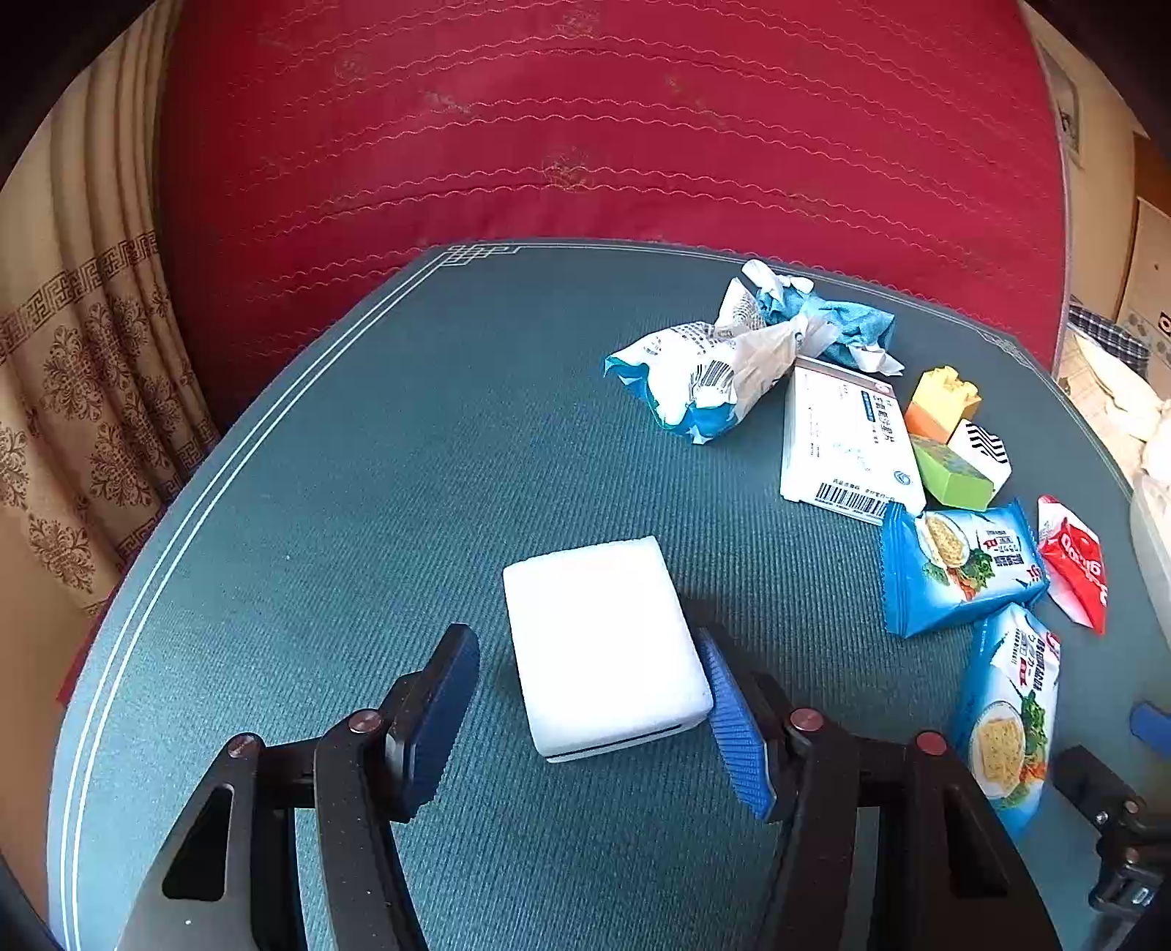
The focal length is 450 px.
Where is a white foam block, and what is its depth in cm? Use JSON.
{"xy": [607, 662], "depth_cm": 10.1}
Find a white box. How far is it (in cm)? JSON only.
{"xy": [847, 460], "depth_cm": 16.4}
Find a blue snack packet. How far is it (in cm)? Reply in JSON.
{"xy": [953, 566], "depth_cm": 12.6}
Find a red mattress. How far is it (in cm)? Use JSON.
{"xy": [315, 173], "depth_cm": 40.6}
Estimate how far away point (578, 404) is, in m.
0.219
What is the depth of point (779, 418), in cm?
21.5
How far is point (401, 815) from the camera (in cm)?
6.1
